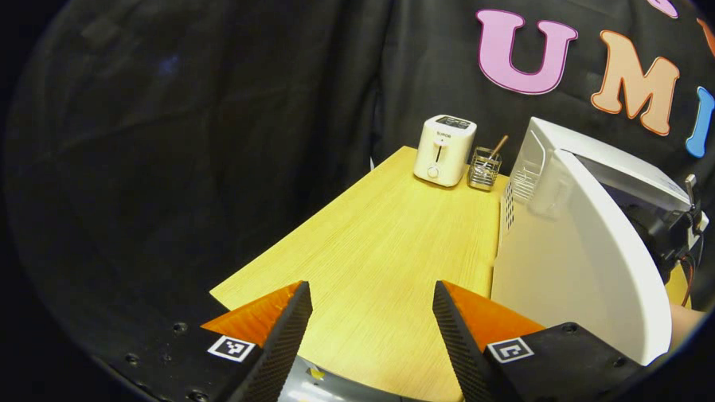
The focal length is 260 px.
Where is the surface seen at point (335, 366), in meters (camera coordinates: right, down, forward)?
(-0.028, 0.209, 0.224)

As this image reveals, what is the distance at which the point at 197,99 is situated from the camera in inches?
13.60

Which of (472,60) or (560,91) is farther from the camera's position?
(472,60)

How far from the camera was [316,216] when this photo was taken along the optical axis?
0.454 meters

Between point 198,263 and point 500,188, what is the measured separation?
2.631 feet

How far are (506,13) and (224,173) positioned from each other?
0.905 meters

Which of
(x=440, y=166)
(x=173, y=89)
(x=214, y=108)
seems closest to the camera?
(x=173, y=89)

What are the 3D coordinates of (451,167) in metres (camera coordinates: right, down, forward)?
(0.224, -0.087, 0.569)

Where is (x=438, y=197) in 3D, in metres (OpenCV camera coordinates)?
(0.186, -0.008, 0.566)

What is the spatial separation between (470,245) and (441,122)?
353 millimetres

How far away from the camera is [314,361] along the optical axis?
0.227 meters

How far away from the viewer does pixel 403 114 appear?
798 mm

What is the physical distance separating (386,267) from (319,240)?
0.382ft

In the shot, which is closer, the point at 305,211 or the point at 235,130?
the point at 235,130

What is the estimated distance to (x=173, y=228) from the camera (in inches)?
15.76

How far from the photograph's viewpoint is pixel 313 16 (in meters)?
0.434

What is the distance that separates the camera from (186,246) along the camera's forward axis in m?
0.436

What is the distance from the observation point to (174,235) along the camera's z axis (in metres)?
0.406

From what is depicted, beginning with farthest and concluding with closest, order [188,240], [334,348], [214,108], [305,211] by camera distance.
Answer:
1. [305,211]
2. [188,240]
3. [214,108]
4. [334,348]

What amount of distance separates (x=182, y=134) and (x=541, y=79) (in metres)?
0.897

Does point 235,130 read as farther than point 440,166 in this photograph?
No

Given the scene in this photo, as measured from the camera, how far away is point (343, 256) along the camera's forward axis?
37.8cm

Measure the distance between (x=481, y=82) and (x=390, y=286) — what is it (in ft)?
2.341
